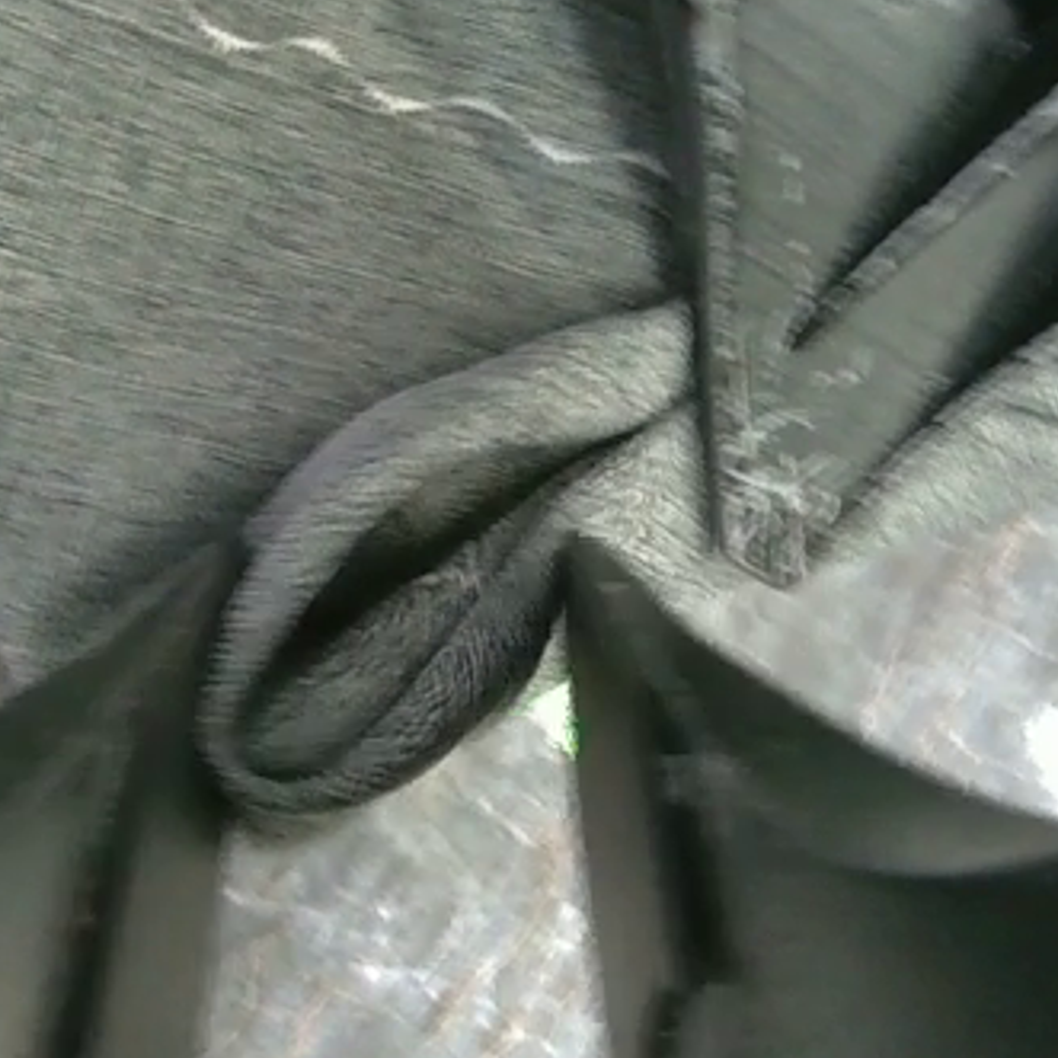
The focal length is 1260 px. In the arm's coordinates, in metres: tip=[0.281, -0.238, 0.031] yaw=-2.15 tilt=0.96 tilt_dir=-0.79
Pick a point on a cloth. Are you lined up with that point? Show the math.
Cloth: at (167, 1)
Going straight down, the gripper lands at: (376, 564)
Error right in the image ≈ -0.027 m
Error up in the image ≈ 0.072 m
Image right, in the arm's axes = (cos(yaw), sin(yaw)) = (cos(-2.15), sin(-2.15)) = (-0.547, -0.837)
Image up, in the arm's axes = (-sin(yaw), cos(yaw)) = (0.837, -0.547)
Move = error right × image right + error up × image up = -0.027 × (-0.547, -0.837) + 0.072 × (0.837, -0.547) = (0.075, -0.017) m
New position = tip + move = (0.281, -0.238) + (0.075, -0.017) = (0.356, -0.255) m
Distance to move = √(0.075² + (-0.017)²) = 0.077 m
Lined up (within 0.02 m)? 0.077 ≥ 0.02, so no
